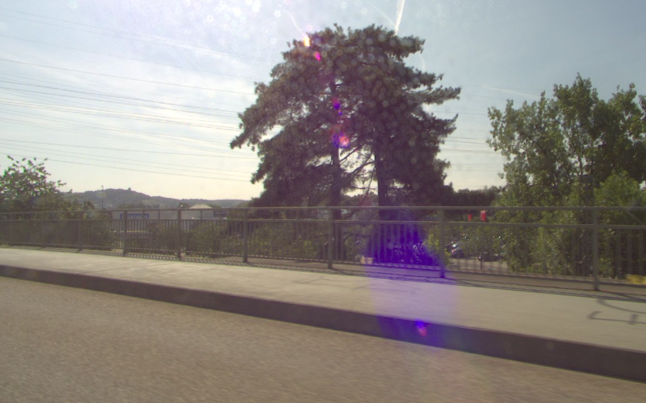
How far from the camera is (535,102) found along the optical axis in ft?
130

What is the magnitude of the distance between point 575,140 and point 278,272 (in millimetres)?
39373

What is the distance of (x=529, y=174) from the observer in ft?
149

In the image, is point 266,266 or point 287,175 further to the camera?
point 287,175

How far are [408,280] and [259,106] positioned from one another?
32.0 ft

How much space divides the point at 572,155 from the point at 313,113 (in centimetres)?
3496

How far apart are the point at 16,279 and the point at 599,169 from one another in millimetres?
39554

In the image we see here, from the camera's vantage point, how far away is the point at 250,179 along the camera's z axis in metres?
15.1

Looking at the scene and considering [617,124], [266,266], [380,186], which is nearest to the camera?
[266,266]

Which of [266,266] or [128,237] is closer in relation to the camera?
[266,266]

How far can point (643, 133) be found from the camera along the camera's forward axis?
35280mm

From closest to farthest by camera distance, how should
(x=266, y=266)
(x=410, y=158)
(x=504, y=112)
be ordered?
1. (x=266, y=266)
2. (x=410, y=158)
3. (x=504, y=112)

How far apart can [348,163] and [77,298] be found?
14.1 meters

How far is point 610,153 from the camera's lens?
114ft

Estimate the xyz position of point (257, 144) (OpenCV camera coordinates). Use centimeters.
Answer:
(-233, -196, 1718)

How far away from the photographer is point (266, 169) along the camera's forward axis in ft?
45.8

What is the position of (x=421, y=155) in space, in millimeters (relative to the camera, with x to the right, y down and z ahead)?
(3270, -1447, 15282)

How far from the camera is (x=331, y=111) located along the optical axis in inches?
688

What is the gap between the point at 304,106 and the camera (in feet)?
62.4

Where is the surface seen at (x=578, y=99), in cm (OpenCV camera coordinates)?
(2002, -771, 3483)

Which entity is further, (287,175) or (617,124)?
(617,124)

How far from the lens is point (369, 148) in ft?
56.1

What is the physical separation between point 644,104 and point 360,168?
84.9ft
